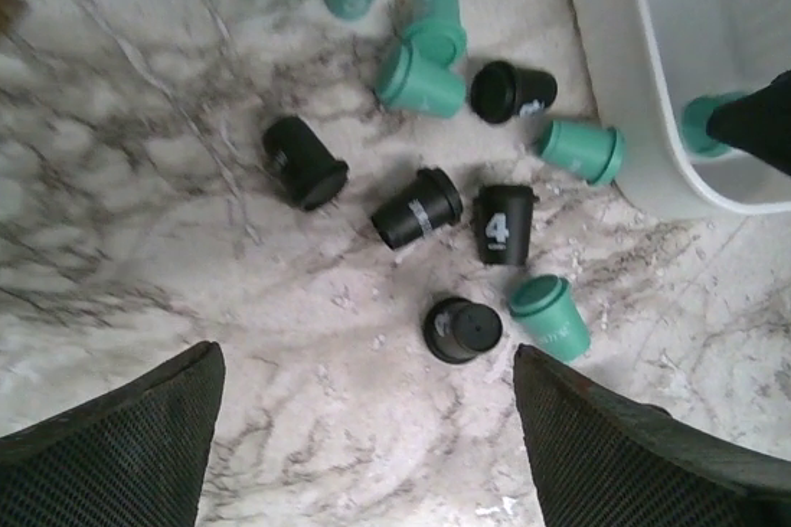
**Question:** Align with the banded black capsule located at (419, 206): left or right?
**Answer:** From what I can see, right.

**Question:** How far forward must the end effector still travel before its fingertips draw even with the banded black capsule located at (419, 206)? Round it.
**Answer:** 5 in in the pointing direction.

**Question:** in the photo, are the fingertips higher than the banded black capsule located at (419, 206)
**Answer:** No.

